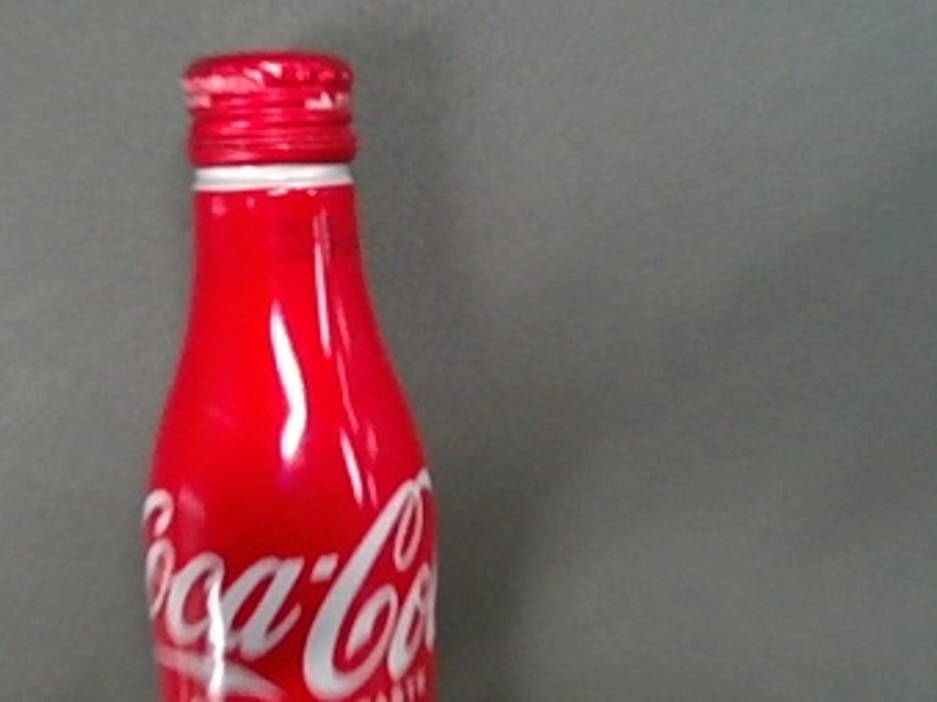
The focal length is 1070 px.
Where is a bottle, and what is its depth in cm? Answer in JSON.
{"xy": [297, 570], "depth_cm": 15.3}
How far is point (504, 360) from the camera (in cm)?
20.6
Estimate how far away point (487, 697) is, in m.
0.221
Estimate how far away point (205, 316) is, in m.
0.160
